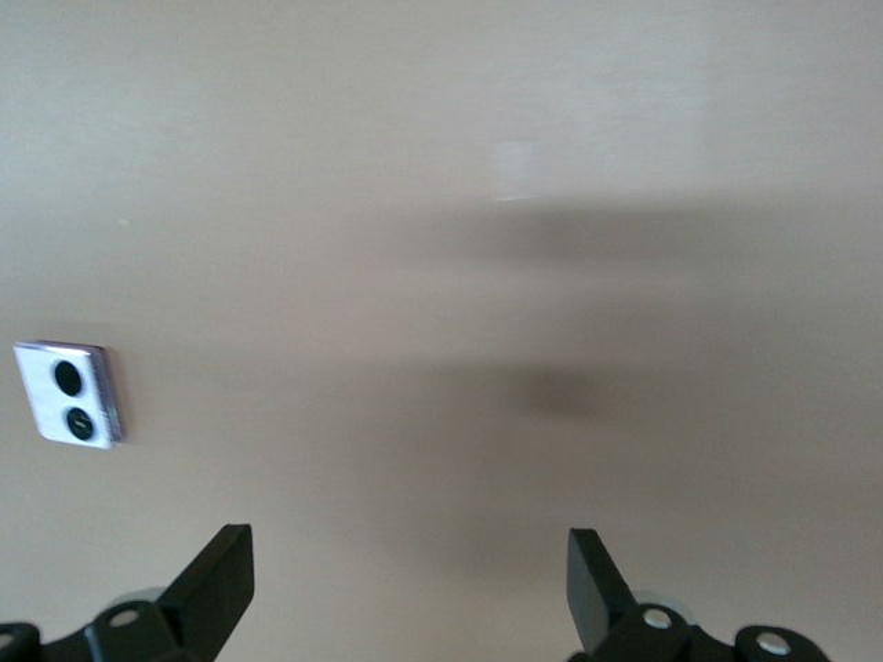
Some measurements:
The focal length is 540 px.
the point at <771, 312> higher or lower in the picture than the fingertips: higher
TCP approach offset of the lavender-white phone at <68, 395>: 26 cm
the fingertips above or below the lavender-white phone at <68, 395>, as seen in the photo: below
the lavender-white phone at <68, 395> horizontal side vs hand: left
